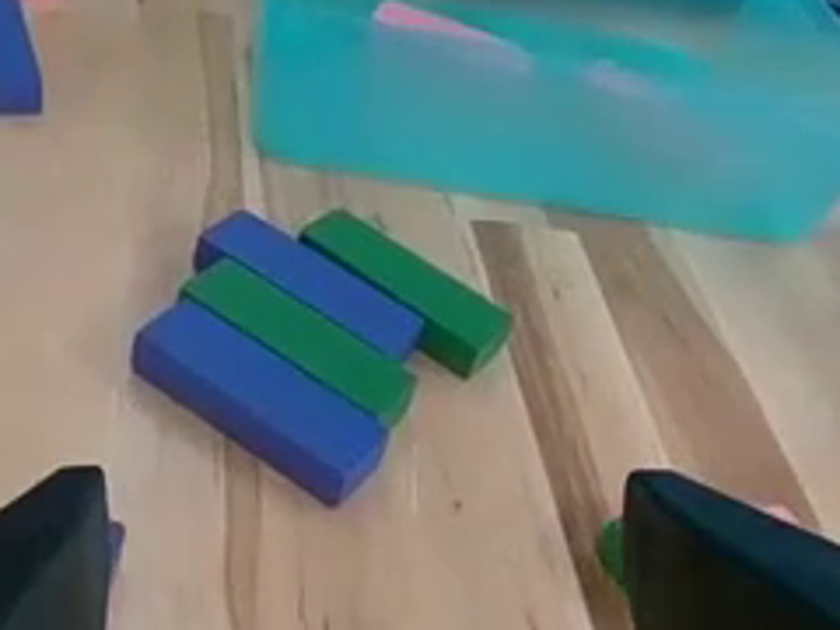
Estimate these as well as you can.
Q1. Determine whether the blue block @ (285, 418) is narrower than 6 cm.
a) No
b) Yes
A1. b

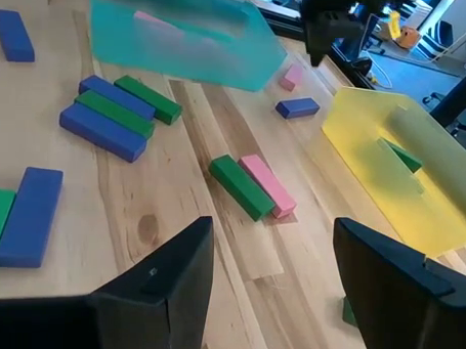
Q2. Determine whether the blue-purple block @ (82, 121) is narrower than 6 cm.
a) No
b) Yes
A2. b

